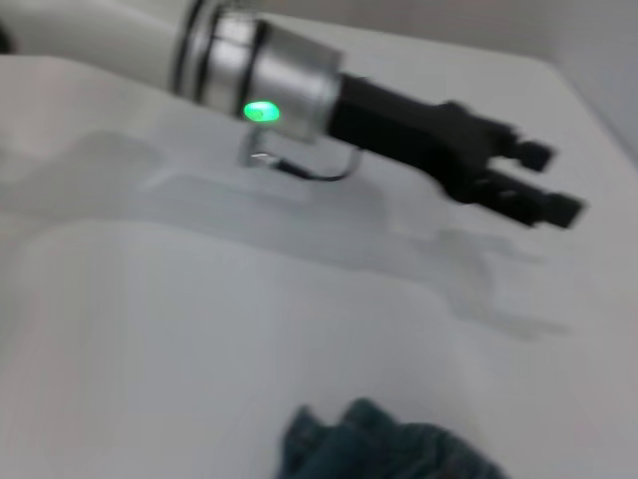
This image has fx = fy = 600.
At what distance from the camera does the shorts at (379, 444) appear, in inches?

10.7 inches

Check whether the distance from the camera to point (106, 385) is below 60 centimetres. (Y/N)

Y

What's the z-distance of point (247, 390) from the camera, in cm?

31.3 centimetres

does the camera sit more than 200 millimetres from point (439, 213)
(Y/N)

Y

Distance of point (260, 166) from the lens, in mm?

444 millimetres

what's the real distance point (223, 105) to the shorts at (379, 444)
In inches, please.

7.0 inches

